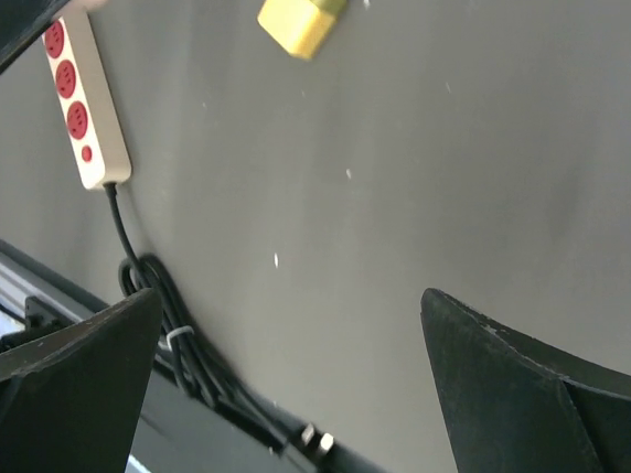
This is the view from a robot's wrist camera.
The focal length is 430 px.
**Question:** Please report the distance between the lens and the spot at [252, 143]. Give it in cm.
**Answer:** 33.8 cm.

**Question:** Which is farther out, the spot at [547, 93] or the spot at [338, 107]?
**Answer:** The spot at [338, 107].

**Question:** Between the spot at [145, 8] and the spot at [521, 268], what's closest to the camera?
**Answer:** The spot at [521, 268].

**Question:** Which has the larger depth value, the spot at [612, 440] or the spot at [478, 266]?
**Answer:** The spot at [478, 266].

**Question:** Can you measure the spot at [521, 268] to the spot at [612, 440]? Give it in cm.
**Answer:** 19.2 cm.

